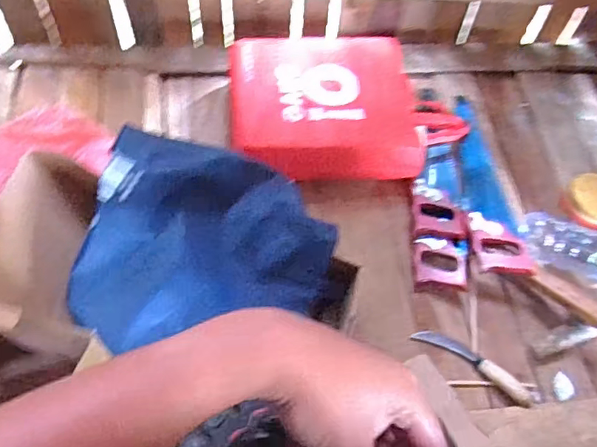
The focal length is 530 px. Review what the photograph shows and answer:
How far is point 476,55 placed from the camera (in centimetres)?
135.3

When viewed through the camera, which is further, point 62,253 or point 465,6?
point 465,6

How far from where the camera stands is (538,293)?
0.96 meters

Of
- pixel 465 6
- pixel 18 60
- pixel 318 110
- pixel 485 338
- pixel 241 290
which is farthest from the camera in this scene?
pixel 465 6

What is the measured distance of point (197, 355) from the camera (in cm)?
29.1

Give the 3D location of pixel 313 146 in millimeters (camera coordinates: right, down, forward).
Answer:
(29, -150, 1035)

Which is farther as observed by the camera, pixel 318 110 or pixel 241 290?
pixel 318 110

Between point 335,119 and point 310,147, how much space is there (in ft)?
0.24

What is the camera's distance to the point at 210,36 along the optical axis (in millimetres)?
1313

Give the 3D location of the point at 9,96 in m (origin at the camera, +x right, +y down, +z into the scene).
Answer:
(-0.594, -0.261, 1.072)

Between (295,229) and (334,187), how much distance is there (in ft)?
0.84

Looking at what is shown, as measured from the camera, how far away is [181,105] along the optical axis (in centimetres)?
112.6

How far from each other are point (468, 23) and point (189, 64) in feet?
2.29

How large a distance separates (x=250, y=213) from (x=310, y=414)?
0.54 metres

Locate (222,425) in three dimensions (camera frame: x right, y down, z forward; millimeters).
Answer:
(-55, 147, 384)

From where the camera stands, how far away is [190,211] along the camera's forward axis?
2.576ft

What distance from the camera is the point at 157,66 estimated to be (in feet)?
3.81

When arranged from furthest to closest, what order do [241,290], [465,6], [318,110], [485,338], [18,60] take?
[465,6]
[18,60]
[318,110]
[485,338]
[241,290]

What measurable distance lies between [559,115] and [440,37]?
0.34 metres

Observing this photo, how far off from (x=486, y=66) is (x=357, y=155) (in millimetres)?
478

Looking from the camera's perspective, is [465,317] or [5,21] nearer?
[465,317]

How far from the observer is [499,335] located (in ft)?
3.08

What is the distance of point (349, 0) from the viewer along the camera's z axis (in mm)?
1260
